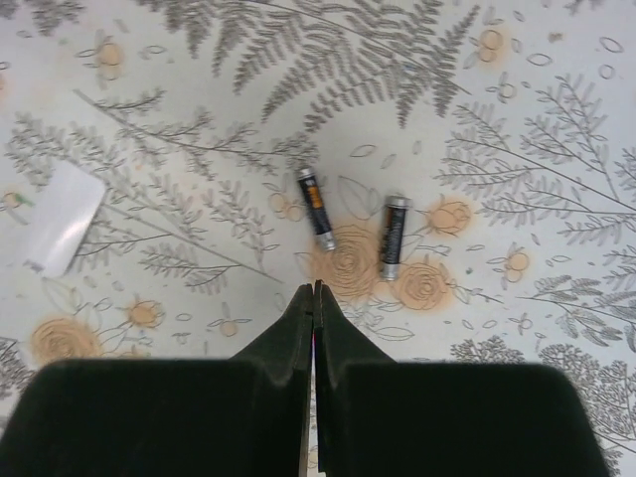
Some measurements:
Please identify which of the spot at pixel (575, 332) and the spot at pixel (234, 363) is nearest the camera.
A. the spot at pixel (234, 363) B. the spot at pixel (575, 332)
A.
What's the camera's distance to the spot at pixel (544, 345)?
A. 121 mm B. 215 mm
B.
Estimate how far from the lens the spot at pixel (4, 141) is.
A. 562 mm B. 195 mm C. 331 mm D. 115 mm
B.
